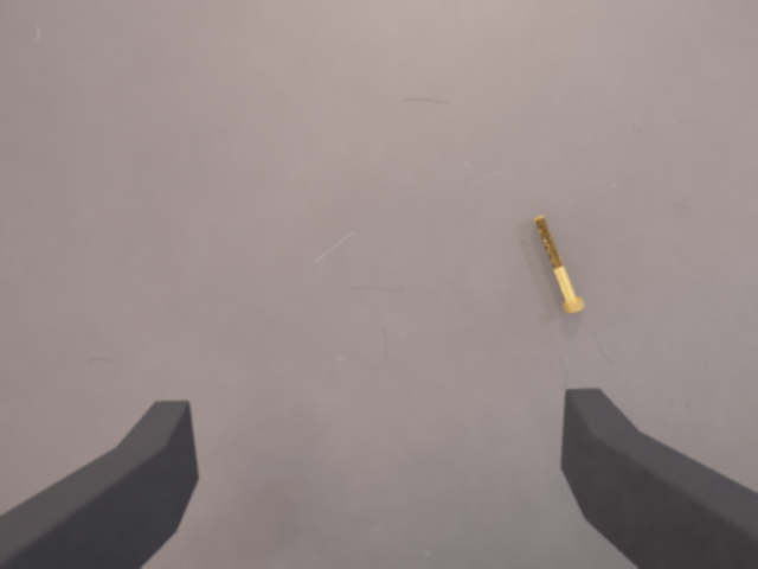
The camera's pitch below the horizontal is 72°.
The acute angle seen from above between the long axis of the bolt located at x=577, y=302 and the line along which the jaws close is 68°.
